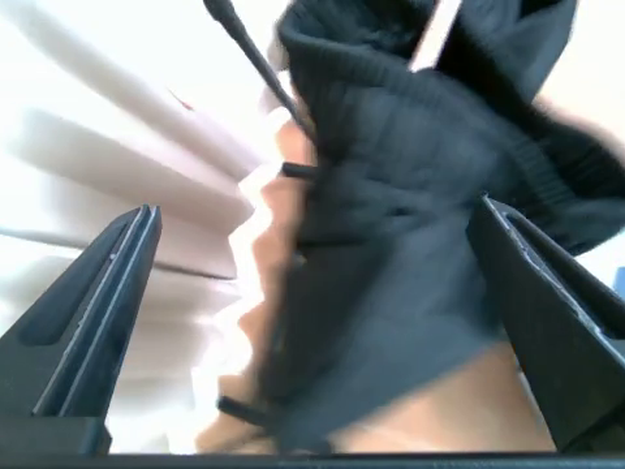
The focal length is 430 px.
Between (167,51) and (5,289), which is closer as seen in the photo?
(5,289)

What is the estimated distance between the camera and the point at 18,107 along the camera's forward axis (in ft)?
1.850

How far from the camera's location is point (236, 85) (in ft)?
3.491

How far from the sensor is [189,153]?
3.183 ft

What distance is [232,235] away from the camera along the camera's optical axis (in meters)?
1.230

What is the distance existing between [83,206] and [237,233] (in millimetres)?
572

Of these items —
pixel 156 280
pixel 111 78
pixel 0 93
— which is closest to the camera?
pixel 0 93

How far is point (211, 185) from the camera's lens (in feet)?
3.552

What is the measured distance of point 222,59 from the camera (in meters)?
0.984

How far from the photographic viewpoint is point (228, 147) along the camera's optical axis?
111.9 cm

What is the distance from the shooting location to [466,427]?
110.7 cm

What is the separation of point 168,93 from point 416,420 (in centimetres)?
101.1

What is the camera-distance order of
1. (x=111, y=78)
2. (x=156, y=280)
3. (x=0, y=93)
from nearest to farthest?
1. (x=0, y=93)
2. (x=111, y=78)
3. (x=156, y=280)

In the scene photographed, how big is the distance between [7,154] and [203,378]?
85.6 centimetres

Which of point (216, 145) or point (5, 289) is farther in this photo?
point (216, 145)

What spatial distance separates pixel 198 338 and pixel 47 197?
617 millimetres

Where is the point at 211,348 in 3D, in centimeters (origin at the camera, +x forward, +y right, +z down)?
(123.0, -29.8, 33.6)

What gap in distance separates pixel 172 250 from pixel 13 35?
1.788ft

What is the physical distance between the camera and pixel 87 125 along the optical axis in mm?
684

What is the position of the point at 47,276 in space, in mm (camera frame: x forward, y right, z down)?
(671, -439, 70)

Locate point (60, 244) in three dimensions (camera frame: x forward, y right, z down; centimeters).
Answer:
(68.8, -42.7, 1.7)

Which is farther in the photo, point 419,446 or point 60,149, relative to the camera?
point 419,446

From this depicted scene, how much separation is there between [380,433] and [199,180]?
0.820 m
